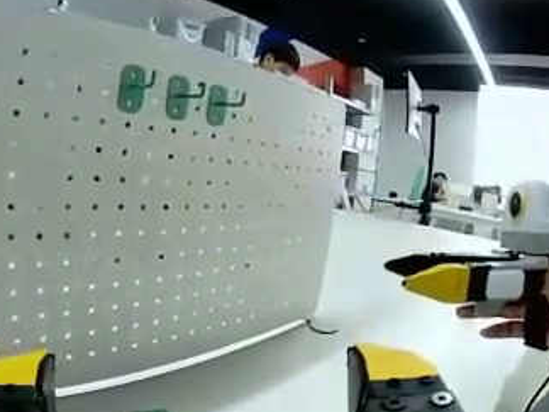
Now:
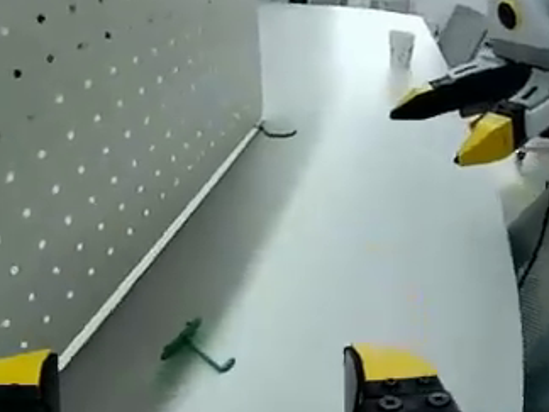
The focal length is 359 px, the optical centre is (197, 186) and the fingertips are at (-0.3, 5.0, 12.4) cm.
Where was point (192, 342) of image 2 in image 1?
out of view
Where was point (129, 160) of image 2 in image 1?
[174, 293]
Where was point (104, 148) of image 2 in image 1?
[158, 277]
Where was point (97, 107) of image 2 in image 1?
[164, 249]
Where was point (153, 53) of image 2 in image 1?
[220, 229]
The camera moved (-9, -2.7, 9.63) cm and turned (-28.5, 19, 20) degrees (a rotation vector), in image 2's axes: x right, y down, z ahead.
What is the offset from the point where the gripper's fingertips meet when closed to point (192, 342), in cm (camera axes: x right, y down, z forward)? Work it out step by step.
Same point in image 1: out of view, so can't triangulate
Depth ≈ 25.4 cm
Right of the camera ≈ -0.4 cm
Down from the camera ≈ 11.8 cm
From the fingertips = (right, down, depth) - fingertips = (-0.4, 11.8, 25.4) - (-0.3, 5.0, 12.4) = (-0.1, 6.8, 13.0) cm
Between the fingers? no
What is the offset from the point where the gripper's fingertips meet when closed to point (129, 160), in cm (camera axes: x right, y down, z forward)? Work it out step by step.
Same point in image 1: (174, 293)
Lens distortion: small
With the camera's turn undone = (174, 293) rotated by (28.5, -19, -20) degrees = (58, 137)
Parallax in x = 58 - 129 = -71 px
Pixels from centre = 58 - 197 = -139 px
Depth = (focal length × move right - pixels from centre × move ahead) / parallax = (359 × (-9) - (-139) × 9.63) / (-71) = (-3231 - (-1338.57)) / (-71) = -1892.43 / (-71) = 26.7 cm
Right of the camera = (x - centre x) × depth / focal length = (129 - 197) × 26.7 / 359 = -5.1 cm
Down from the camera = (y - centre y) × depth / focal length = (160 - 186) × 26.7 / 359 = -1.9 cm
From the fingertips = (right, down, depth) - fingertips = (-5.1, -1.9, 26.7) - (-0.3, 5.0, 12.4) = (-4.8, -6.9, 14.3) cm
Between the fingers? no
